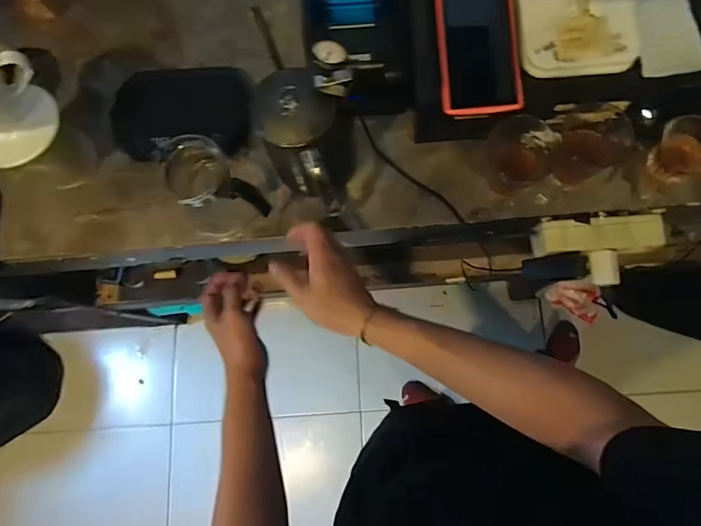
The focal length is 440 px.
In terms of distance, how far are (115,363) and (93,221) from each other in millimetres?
1066

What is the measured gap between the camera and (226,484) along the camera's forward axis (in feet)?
1.457

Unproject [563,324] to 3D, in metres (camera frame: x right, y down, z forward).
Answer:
(0.606, 0.174, 1.185)

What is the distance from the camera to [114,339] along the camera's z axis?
1493mm

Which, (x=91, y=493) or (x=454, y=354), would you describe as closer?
(x=454, y=354)

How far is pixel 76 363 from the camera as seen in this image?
1.471m

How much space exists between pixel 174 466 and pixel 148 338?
40.9cm

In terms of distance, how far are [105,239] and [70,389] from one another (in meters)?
1.115

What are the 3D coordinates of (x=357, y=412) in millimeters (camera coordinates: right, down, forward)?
(26, 449, 1308)

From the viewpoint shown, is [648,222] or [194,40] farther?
[194,40]

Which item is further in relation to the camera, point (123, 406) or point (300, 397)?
point (123, 406)

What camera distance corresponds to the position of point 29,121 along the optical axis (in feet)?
1.674

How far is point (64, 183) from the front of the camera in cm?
58.7

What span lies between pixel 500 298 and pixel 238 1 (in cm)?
109.2

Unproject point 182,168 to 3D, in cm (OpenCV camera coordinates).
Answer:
(-18.8, -10.7, 51.3)

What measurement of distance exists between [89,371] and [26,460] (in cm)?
29.0

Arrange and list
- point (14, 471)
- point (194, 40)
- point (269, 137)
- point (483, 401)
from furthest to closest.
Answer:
1. point (14, 471)
2. point (194, 40)
3. point (269, 137)
4. point (483, 401)

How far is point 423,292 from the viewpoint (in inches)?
53.67

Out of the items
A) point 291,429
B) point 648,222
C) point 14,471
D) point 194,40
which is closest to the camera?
point 648,222

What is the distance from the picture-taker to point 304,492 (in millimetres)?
1220

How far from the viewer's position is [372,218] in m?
0.549

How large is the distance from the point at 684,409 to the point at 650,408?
0.300 feet

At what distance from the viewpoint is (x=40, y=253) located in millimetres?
597
